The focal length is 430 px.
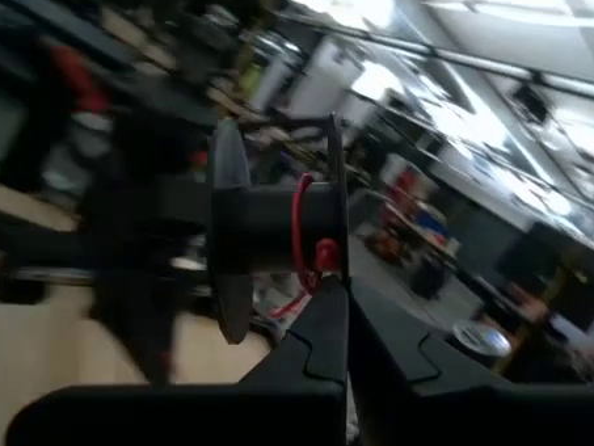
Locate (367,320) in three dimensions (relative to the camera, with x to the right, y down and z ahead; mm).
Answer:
(13, 18, 79)

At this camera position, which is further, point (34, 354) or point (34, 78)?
point (34, 78)

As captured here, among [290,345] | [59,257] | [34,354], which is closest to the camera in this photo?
[290,345]

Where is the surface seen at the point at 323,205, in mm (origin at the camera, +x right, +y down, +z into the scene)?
(8, -5, 127)

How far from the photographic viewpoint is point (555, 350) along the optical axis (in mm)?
2359

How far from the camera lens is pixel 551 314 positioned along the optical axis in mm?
2351

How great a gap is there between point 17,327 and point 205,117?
0.354 m

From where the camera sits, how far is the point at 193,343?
0.678m

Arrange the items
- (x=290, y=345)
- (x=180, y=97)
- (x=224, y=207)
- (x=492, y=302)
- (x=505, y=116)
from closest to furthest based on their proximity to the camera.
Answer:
(x=290, y=345), (x=224, y=207), (x=180, y=97), (x=492, y=302), (x=505, y=116)

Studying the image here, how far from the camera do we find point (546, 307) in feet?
7.797

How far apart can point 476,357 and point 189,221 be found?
0.896 metres

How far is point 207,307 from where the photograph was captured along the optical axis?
797 mm

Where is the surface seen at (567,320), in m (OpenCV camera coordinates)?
(1.488, 0.538, 2.297)

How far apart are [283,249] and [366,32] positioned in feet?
17.888

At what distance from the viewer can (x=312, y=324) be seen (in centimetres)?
7.6

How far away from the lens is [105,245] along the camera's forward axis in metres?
0.320

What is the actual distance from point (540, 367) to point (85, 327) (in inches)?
102.87

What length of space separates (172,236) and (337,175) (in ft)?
0.760

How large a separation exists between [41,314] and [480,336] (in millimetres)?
941

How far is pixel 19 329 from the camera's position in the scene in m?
0.494

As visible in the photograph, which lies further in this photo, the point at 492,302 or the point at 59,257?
the point at 492,302

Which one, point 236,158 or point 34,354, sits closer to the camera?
point 236,158

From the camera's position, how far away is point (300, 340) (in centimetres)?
7.0
